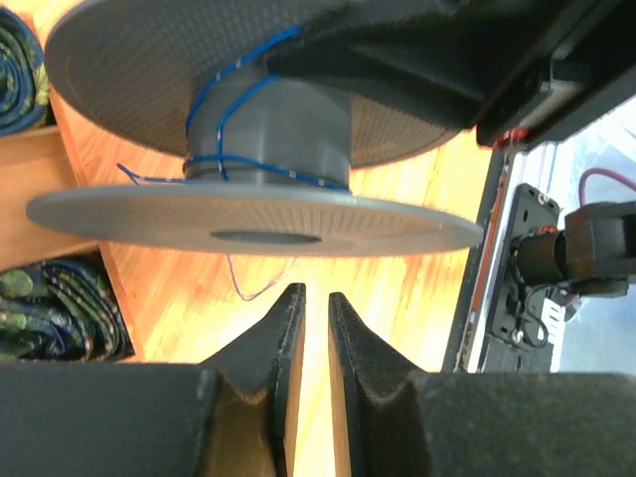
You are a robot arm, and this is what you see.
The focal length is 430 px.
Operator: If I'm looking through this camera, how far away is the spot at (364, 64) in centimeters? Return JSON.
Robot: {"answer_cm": 14.8}
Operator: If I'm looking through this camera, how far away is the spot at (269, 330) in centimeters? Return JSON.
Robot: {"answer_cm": 10.1}
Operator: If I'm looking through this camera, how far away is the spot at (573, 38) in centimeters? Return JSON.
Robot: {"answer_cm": 10.1}
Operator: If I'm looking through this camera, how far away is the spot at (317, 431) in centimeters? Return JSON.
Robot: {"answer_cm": 38.1}
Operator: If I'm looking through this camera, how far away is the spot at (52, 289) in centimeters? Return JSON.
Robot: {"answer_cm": 26.7}
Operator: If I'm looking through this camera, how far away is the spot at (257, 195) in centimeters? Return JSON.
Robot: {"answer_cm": 11.6}
